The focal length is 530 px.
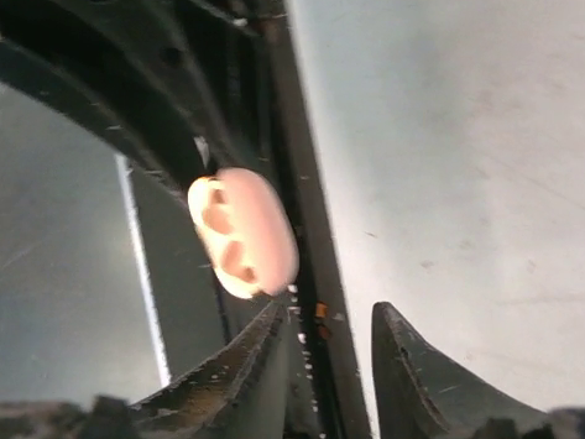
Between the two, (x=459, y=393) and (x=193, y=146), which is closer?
(x=459, y=393)

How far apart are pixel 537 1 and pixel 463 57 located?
0.05 m

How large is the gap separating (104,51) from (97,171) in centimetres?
22.9

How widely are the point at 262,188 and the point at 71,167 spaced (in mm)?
280

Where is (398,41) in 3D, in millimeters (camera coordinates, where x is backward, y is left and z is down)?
(-315, -63, -104)

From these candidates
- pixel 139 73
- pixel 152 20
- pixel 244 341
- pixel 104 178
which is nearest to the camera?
pixel 244 341

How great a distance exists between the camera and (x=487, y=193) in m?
0.29

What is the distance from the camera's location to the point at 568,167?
27.4cm

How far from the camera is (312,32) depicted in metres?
0.34

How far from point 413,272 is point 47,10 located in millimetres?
225

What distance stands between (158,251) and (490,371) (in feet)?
0.80

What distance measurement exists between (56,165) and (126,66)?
254 mm

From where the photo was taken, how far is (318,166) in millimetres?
346

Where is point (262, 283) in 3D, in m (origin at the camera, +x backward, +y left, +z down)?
(-0.224, 0.012, 0.027)

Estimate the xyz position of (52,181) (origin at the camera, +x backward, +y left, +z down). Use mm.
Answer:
(-450, 194, -30)

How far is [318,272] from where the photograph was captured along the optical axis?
0.35 m

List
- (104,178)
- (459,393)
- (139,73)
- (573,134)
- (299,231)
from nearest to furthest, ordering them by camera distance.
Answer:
(459,393) < (139,73) < (573,134) < (299,231) < (104,178)

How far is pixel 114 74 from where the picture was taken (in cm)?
21.8

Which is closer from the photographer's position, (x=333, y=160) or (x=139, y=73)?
(x=139, y=73)

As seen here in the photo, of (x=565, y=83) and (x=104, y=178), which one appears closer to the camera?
(x=565, y=83)

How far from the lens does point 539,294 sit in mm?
282

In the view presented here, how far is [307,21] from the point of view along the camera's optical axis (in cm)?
34.2

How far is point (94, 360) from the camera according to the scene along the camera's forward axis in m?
0.44
